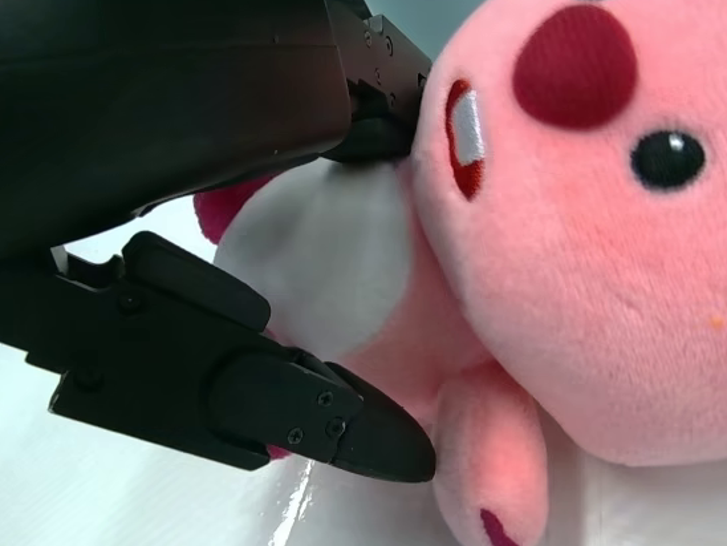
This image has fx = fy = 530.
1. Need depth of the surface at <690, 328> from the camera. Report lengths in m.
0.081 metres
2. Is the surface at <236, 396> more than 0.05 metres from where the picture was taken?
Yep
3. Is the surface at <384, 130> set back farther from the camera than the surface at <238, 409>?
Yep
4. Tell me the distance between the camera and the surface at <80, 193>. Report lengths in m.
0.061 metres
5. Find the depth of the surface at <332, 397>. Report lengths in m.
0.098 metres
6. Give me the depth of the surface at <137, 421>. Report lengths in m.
0.083 metres
